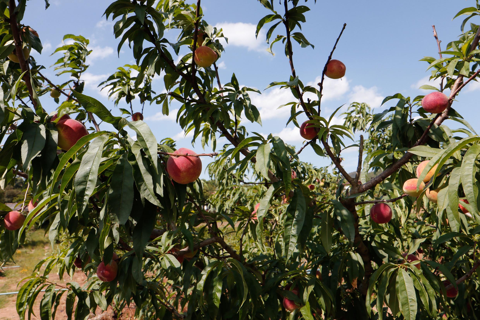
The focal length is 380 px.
the fruit-laden branch at pixel [325, 67] depth from viewpoint (cm): 115.9
depth to the green leaf at pixel [89, 172] (cm): 63.6
the ripe peach at pixel [184, 167] observed depth (cm): 79.5
the point at [2, 244] range from camera (cm): 110.4
less depth (the point at [68, 133] vs the point at [162, 55]): point at [68, 133]
real distance the fruit-laden branch at pixel [325, 67] to the ripe peach at pixel [184, 167] (cm): 60.1
